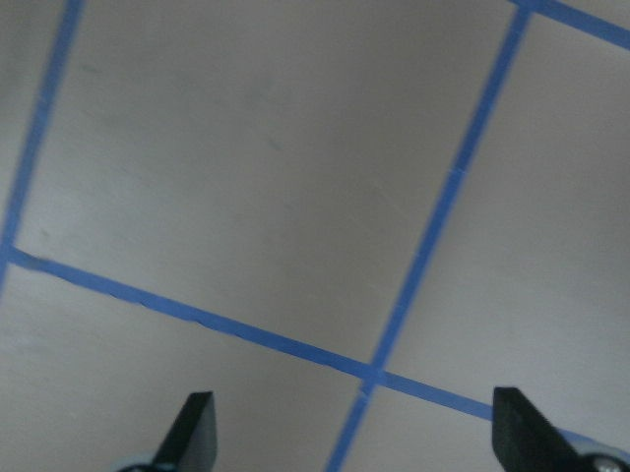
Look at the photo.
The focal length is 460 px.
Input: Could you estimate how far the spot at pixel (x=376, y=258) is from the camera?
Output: Approx. 0.279 meters.
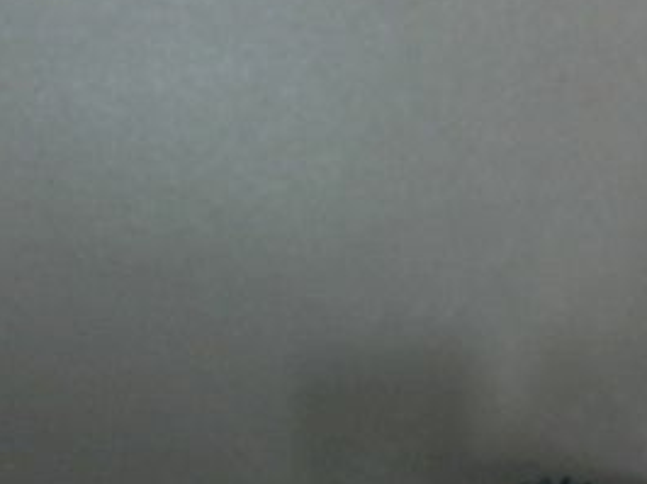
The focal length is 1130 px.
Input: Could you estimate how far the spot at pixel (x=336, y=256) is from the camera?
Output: Approx. 0.152 meters.
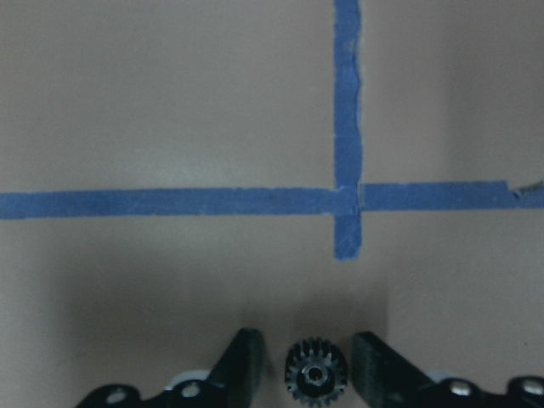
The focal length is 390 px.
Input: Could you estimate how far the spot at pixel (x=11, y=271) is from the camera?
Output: Approx. 0.154 meters.
